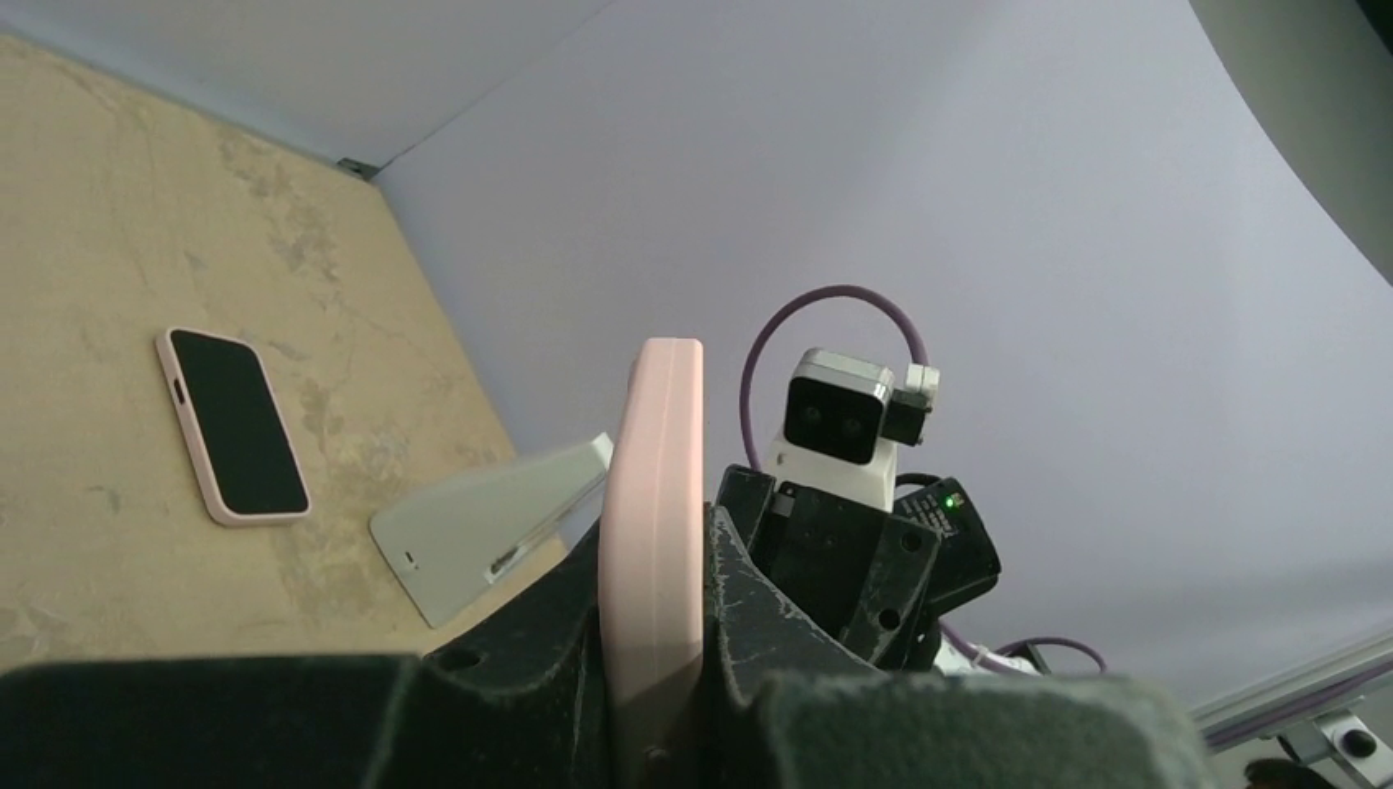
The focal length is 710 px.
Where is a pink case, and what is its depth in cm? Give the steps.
Pixel: (651, 518)
Opposite edges: (600, 562), (702, 562)
Size in pixels = 702 - 600 = 102 px
True size: about 1.2 cm
Depth = focal length * true size / size in pixels = 710 * 1.2 / 102 = 8.4 cm
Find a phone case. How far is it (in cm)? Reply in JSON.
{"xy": [234, 518], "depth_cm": 45.5}
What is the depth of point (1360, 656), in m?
0.68
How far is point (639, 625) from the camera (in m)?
0.09
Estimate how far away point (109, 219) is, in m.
0.50
